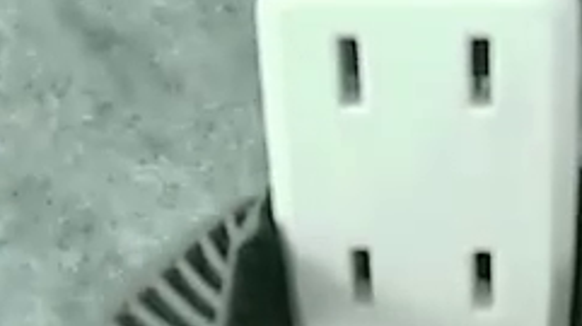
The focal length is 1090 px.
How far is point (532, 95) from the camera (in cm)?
9.9
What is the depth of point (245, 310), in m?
0.10
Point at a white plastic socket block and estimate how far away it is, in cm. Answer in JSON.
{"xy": [416, 44], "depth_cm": 9.9}
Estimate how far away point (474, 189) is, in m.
0.10
